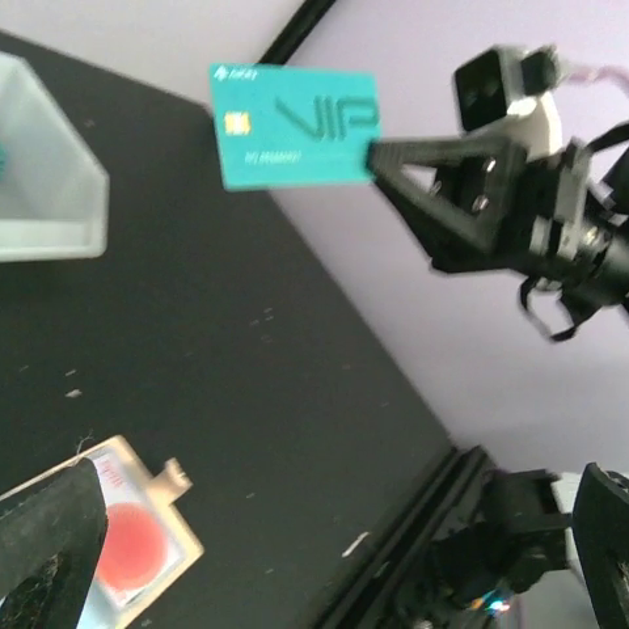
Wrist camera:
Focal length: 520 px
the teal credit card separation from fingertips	19 centimeters
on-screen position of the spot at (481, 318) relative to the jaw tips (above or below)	above
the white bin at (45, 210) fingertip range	45 centimeters
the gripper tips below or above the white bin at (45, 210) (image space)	below
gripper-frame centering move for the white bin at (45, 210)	26 centimeters left, then 4 centimeters down
